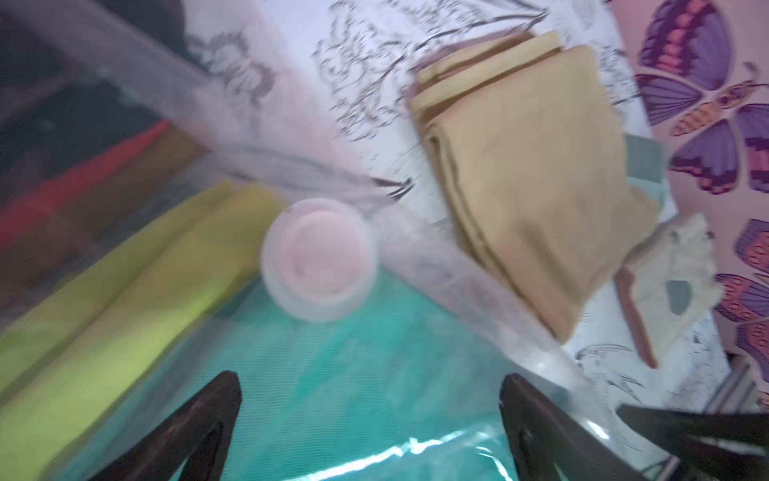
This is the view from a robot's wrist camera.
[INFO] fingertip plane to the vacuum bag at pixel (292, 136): 18 centimetres
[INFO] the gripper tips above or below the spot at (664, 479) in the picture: above
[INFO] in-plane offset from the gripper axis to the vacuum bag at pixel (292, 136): left by 7 centimetres, up by 5 centimetres
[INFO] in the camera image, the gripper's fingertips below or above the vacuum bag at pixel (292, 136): below
